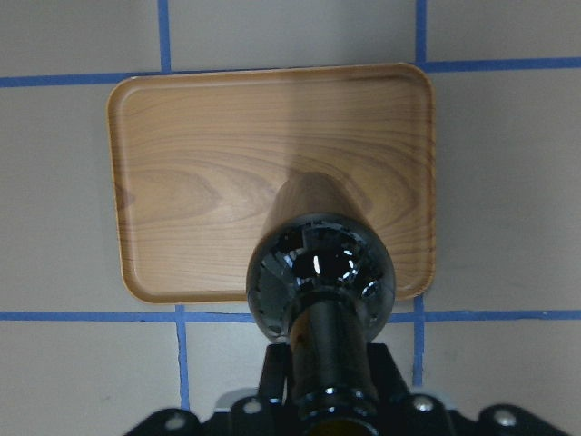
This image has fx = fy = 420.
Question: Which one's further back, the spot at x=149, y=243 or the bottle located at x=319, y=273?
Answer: The spot at x=149, y=243 is deeper.

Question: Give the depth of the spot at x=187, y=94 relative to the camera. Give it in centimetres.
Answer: 40.1 cm.

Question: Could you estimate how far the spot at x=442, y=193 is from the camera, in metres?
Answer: The camera is 0.405 m from the spot at x=442, y=193.

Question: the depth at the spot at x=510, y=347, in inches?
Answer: The spot at x=510, y=347 sits about 16.6 in away.

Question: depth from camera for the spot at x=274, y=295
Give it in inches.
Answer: Depth: 7.3 in.

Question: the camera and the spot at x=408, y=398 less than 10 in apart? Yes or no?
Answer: Yes.

